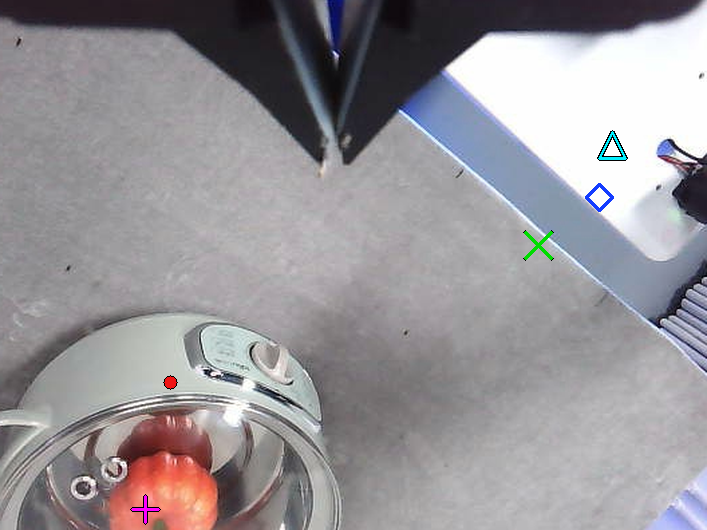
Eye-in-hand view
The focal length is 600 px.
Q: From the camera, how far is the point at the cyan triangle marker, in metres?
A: 0.560
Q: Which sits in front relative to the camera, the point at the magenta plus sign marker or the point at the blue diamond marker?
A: point at the magenta plus sign marker
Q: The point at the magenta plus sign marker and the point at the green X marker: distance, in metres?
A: 0.411
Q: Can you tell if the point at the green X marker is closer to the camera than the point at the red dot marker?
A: no
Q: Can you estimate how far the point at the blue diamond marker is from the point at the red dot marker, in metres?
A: 0.421
